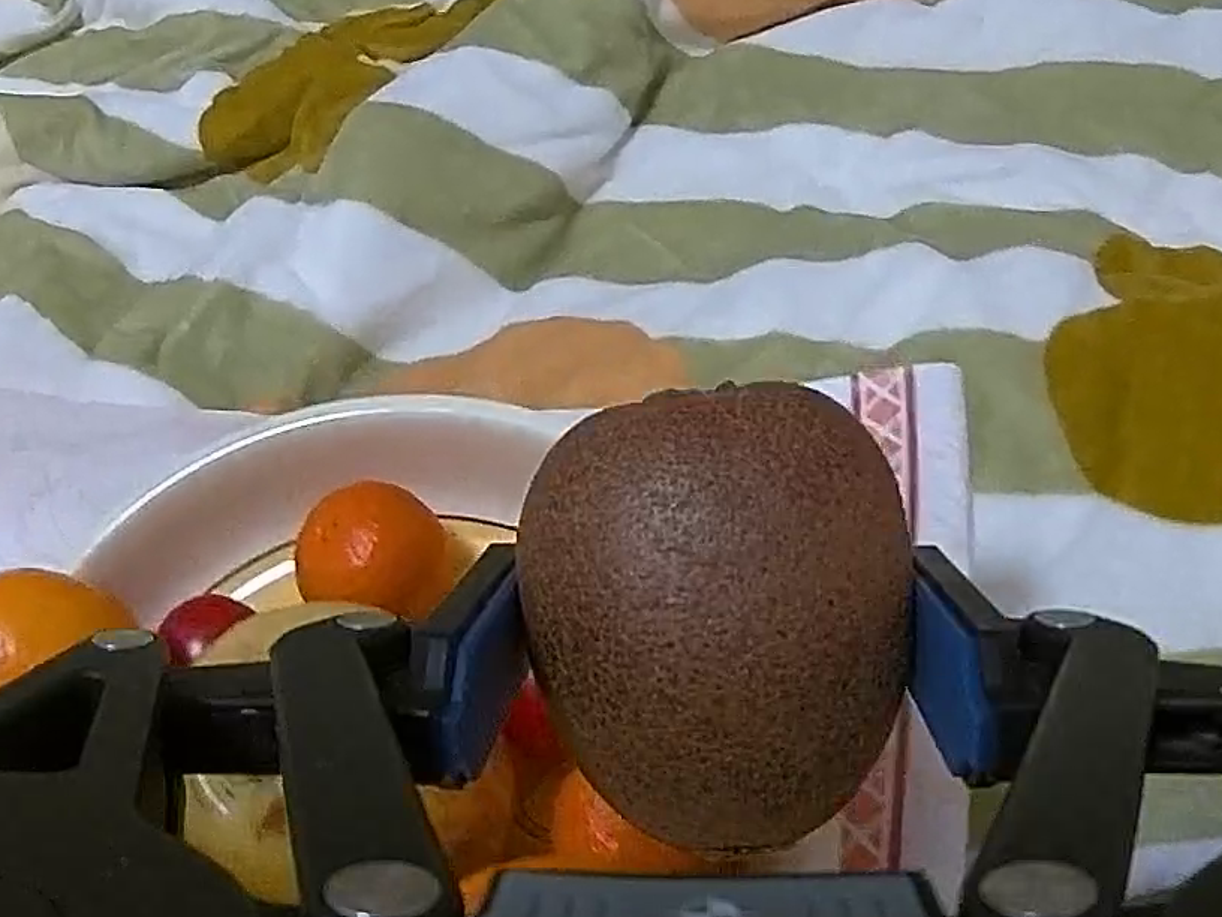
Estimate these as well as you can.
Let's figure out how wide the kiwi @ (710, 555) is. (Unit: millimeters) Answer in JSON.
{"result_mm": 43}
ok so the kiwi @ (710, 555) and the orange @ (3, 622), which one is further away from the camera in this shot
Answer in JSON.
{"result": "orange"}
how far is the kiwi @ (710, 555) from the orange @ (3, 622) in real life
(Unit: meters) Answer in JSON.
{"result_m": 0.170}
